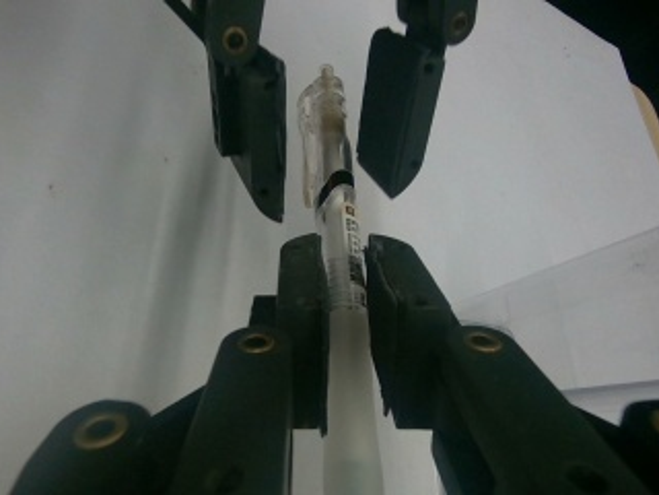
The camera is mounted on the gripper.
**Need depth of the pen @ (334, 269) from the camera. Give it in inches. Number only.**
4

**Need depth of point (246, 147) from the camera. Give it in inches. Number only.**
4

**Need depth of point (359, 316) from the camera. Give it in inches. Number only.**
3

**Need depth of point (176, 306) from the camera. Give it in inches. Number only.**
6

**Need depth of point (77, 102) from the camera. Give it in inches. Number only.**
6

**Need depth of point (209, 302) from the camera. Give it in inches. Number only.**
6

